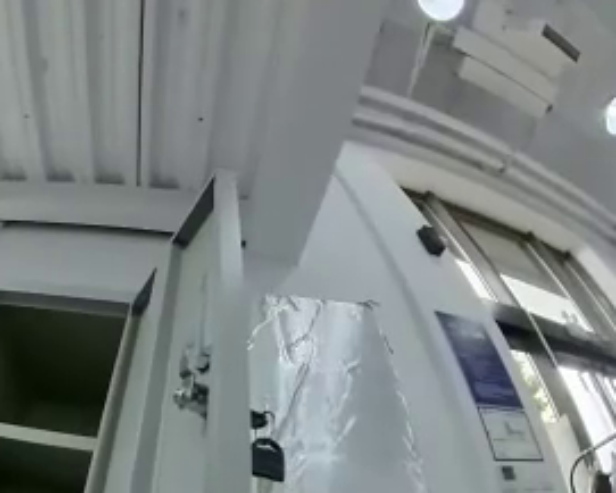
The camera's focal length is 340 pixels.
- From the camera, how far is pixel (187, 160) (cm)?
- Looks like 145.2 cm.
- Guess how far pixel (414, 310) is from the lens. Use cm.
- About 152.9 cm from the camera.
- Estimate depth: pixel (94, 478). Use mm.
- Approximately 246 mm.
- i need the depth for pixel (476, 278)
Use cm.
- Maybe 273.2 cm.
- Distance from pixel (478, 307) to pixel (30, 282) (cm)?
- 184.5 cm or so.
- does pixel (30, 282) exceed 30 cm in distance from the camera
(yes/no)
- yes
